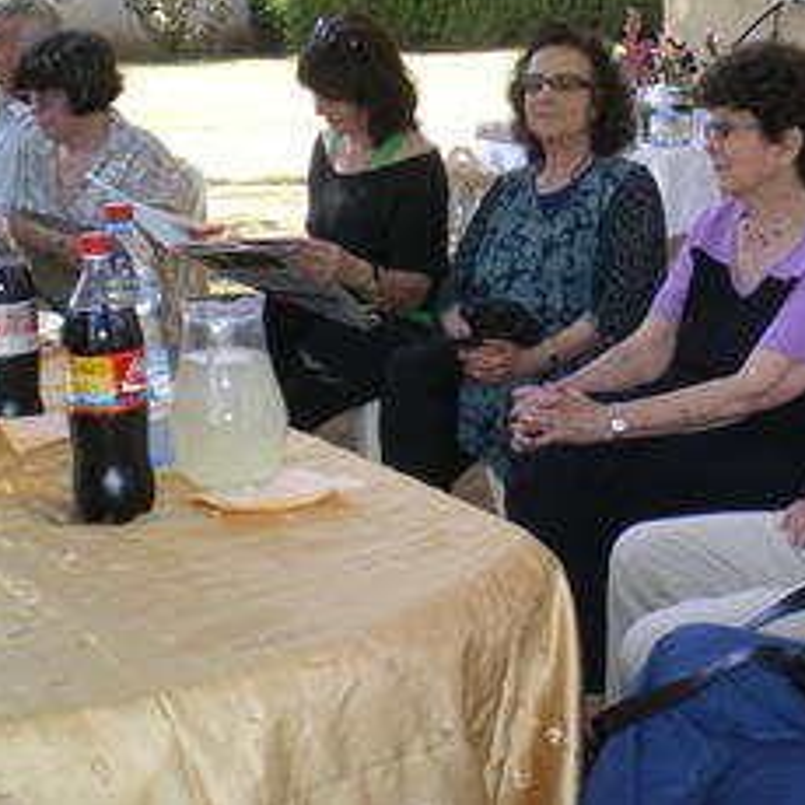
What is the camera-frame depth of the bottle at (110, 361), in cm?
176.4
